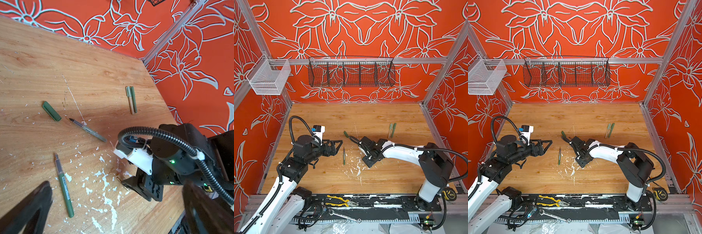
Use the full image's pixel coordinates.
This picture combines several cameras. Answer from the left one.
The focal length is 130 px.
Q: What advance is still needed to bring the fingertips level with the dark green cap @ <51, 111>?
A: 0.24 meters
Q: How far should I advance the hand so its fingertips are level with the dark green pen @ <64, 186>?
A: 0.12 meters
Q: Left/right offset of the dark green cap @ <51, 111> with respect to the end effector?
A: 0.16 meters to the left
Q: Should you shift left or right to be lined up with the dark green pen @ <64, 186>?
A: Left
